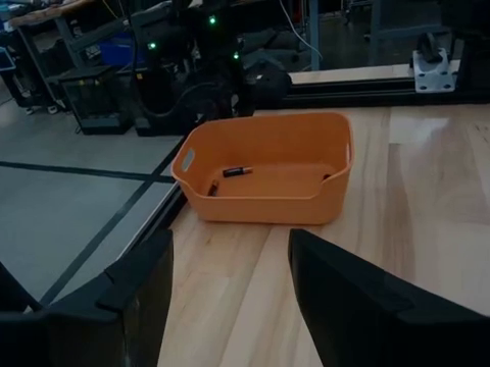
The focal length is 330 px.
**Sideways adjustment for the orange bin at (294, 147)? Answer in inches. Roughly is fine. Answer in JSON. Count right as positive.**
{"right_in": 4}

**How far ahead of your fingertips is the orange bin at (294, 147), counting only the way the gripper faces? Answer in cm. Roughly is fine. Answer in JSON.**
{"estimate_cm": 32}

